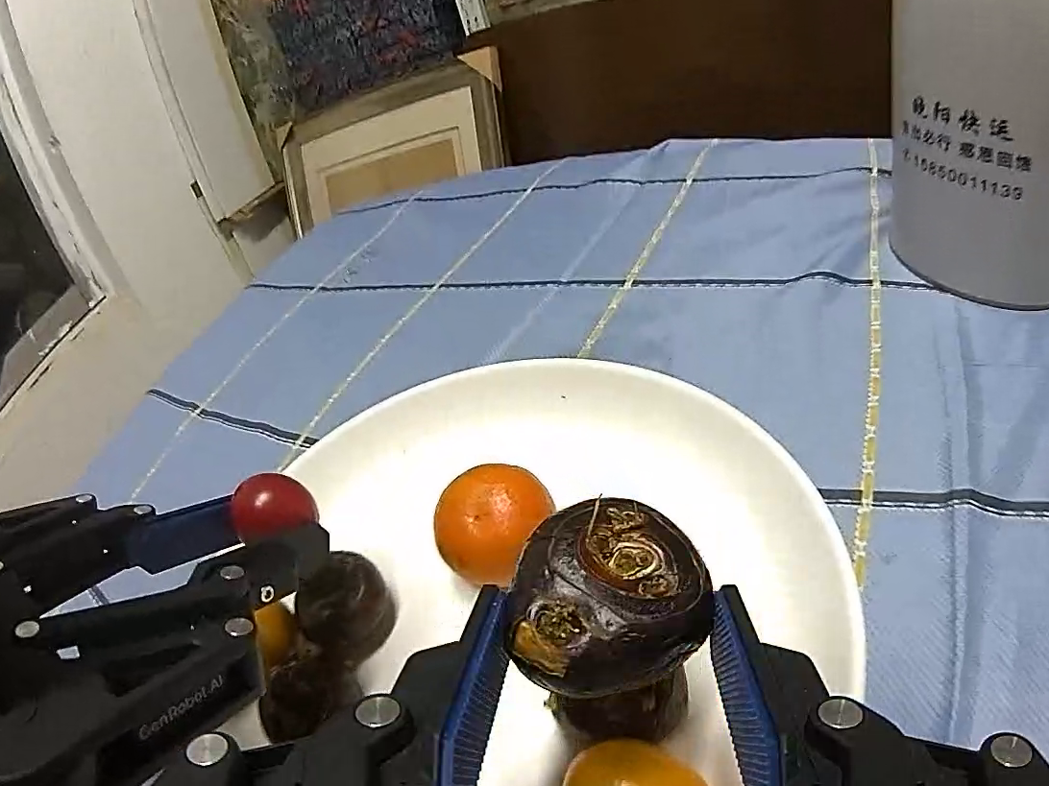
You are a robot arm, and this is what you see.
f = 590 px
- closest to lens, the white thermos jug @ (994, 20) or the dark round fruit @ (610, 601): the dark round fruit
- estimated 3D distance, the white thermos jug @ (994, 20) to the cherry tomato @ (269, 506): 37.4cm
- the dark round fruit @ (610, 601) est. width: 4.1cm
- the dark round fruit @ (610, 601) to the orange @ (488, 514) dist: 9.8cm
